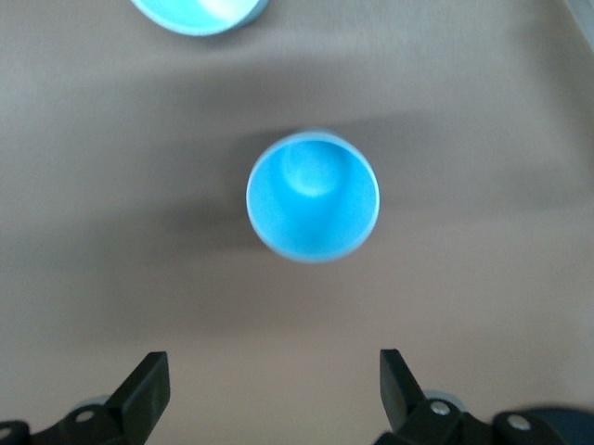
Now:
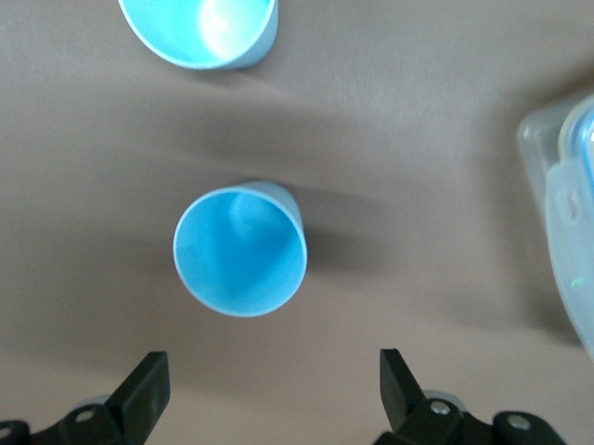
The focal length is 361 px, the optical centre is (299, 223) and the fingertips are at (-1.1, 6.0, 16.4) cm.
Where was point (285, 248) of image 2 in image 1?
[351, 181]
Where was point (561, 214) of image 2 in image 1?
out of view
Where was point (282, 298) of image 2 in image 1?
[364, 232]
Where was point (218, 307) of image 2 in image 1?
[306, 254]
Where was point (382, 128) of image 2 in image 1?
[408, 34]
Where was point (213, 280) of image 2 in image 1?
[292, 232]
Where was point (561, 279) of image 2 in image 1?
out of view
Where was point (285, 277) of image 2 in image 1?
[359, 210]
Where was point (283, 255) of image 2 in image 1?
[349, 191]
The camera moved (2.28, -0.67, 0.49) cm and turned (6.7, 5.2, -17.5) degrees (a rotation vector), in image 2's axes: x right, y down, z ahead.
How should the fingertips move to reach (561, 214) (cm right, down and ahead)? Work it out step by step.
Same point in image 1: out of view, so can't triangulate
Depth ≈ 22.1 cm
Right of the camera ≈ 16.3 cm
Down from the camera ≈ -0.6 cm
Offset = (right, down, depth) − fingertips = (16.3, -0.6, 22.1) − (-1.1, 6.0, 16.4) = (17.4, -6.6, 5.7) cm
Between the fingers? no
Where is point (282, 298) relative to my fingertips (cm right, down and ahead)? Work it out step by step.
Same point in image 1: (364, 232)
Lens distortion: small
Without the rotation = (364, 232) rotated by (-6.7, -5.2, 17.5) degrees = (320, 288)
Parallax in x = 320 − 282 = 38 px
Pixels from centre = 320 − 299 = 21 px
Depth = (focal length × move right − pixels from centre × move ahead) / parallax = (361 × 2.28 − 21 × 0.49) / 38 = (823.08 − 10.29) / 38 = 812.79 / 38 = 21.4 cm
Right of the camera = (x − centre x) × depth / focal length = (282 − 299) × 21.4 / 361 = -1.0 cm
Down from the camera = (y − centre y) × depth / focal length = (298 − 223) × 21.4 / 361 = 4.4 cm
Offset = (right, down, depth) − fingertips = (-1.0, 4.4, 21.4) − (-1.1, 6.0, 16.4) = (0.1, -1.6, 5.0) cm
Between the fingers? no
